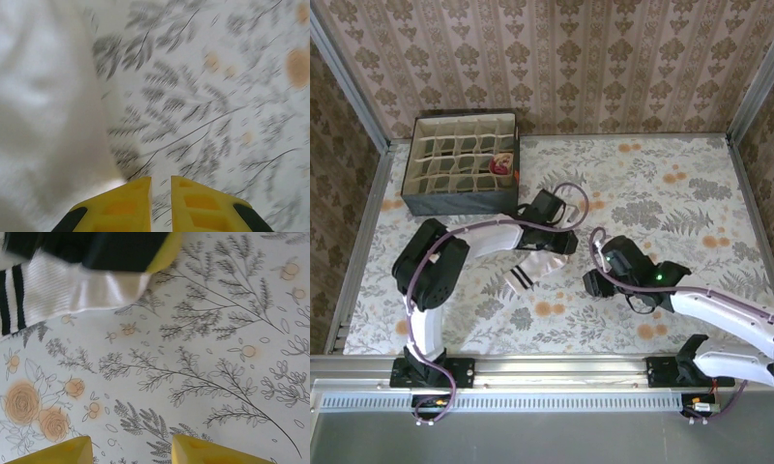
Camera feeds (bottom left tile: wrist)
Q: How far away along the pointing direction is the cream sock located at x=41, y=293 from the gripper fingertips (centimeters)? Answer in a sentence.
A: It's 16.1 centimeters.
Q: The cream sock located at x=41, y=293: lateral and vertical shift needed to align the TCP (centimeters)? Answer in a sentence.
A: Translate 8.7 centimeters to the left and 4.0 centimeters up.
